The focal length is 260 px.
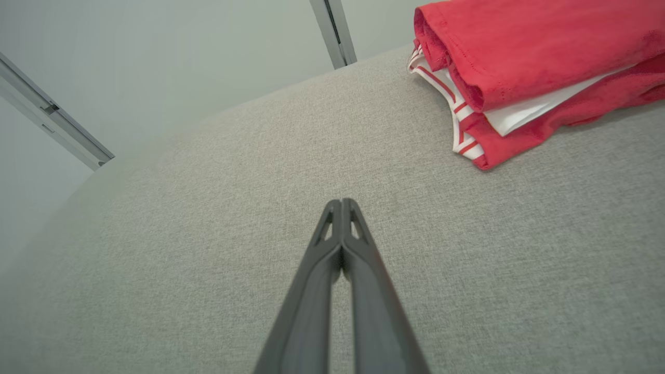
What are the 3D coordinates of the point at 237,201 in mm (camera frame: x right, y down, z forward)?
(-97, 16, 266)

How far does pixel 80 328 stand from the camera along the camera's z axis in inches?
9.59

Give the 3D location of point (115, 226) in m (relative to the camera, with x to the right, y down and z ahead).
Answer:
(-0.281, 0.052, 0.327)

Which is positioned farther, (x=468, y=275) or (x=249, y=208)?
(x=249, y=208)

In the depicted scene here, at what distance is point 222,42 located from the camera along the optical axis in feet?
2.497

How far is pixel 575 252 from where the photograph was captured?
143 millimetres

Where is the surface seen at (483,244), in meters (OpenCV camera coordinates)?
(0.097, 0.037, 0.162)

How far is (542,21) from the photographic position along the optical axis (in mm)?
185

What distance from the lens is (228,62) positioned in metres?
0.801

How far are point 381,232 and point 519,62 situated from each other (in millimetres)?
152

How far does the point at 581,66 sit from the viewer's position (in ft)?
0.518

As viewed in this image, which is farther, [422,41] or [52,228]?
[52,228]

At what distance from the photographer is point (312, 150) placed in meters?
0.276

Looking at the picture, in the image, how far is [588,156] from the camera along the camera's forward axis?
17.0cm

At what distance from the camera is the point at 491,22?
0.205 m

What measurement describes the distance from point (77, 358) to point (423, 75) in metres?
0.441

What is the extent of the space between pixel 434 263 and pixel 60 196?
3.774 feet

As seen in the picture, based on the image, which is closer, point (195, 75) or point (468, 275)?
point (468, 275)

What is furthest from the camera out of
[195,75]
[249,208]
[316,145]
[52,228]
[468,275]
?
[195,75]

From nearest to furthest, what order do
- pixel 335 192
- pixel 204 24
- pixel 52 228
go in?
pixel 335 192 < pixel 52 228 < pixel 204 24

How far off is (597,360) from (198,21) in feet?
3.186

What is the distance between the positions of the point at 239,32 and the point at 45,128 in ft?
2.530

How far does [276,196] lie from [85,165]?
3.520 ft
